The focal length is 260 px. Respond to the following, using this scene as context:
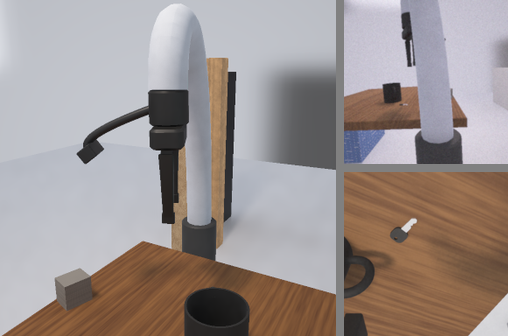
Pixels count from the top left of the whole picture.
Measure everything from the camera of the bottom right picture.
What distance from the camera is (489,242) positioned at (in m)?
0.314

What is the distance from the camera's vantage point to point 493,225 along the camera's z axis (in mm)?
298

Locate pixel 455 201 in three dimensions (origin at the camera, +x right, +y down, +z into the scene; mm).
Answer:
(32, -57, 281)

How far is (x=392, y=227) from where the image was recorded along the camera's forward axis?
305 mm

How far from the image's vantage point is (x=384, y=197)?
0.281 m

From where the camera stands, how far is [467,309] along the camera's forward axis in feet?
1.283

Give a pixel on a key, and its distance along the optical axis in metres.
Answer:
(402, 231), 0.304 metres

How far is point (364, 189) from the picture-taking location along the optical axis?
27.7 centimetres

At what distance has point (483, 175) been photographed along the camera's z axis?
0.262 m

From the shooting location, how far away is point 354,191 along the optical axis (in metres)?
0.279
